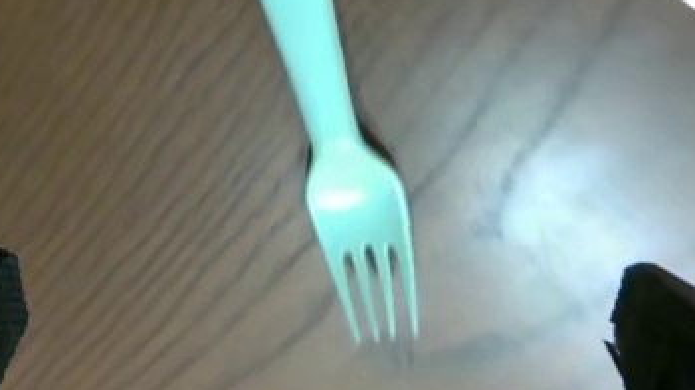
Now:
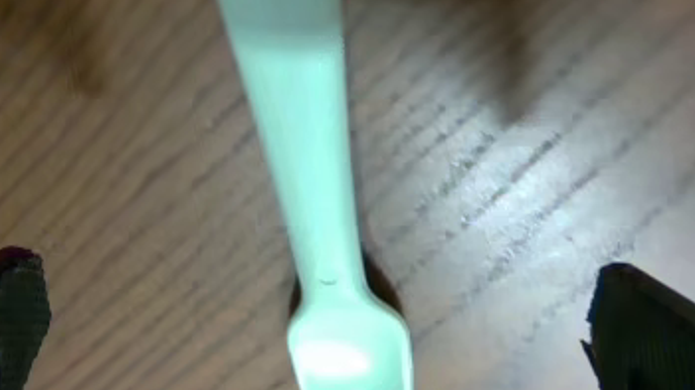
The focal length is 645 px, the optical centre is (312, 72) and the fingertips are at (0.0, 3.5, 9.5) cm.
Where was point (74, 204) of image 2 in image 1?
[132, 98]
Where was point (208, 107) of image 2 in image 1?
[230, 2]
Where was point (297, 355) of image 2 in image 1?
[316, 210]
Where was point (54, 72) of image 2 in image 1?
out of view
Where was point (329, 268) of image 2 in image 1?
[332, 124]
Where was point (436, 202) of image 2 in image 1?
[414, 67]
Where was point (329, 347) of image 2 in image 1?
[340, 199]
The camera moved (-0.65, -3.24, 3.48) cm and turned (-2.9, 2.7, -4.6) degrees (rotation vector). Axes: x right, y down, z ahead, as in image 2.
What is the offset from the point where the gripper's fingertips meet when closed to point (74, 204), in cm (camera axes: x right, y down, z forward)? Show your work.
Same point in image 1: (132, 98)
Lens distortion: small
With the camera's turn undone = (132, 98) rotated by (2.9, -2.7, 4.6) degrees = (99, 50)
Disparity in y = 50 - 204 = -154 px
Pixels from centre = 50 - 72 = -22 px
Depth = (focal length * move down - pixels from centre * move ahead) / disparity = (645 * (-3.24) - (-22) * 3.48) / (-154) = (-2089.8 - (-76.56)) / (-154) = -2013.24 / (-154) = 13.1 cm
Right of the camera = (x - centre x) * depth / focal length = (74 - 312) * 13.1 / 645 = -4.8 cm
Down from the camera = (y - centre y) * depth / focal length = (204 - 72) * 13.1 / 645 = 2.7 cm
From the fingertips = (right, down, depth) - fingertips = (-4.8, 2.7, 13.1) - (0.0, 3.5, 9.5) = (-4.8, -0.8, 3.6) cm
Is that point where the fingertips would close? no
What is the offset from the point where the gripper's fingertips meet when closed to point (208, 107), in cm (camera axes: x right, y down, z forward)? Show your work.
Same point in image 1: (230, 2)
Lens distortion: small
With the camera's turn undone = (230, 2) rotated by (2.9, -2.7, 4.6) degrees = (206, -40)
Disparity in y = -40 - 107 = -147 px
Pixels from centre = -40 - 72 = -112 px
Depth = (focal length * move down - pixels from centre * move ahead) / disparity = (645 * (-3.24) - (-112) * 3.48) / (-147) = (-2089.8 - (-389.76)) / (-147) = -1700.04 / (-147) = 11.6 cm
Right of the camera = (x - centre x) * depth / focal length = (208 - 312) * 11.6 / 645 = -1.9 cm
Down from the camera = (y - centre y) * depth / focal length = (107 - 72) * 11.6 / 645 = 0.6 cm
From the fingertips = (right, down, depth) - fingertips = (-1.9, 0.6, 11.6) - (0.0, 3.5, 9.5) = (-1.9, -2.9, 2.1) cm
Is that point where the fingertips would close? no
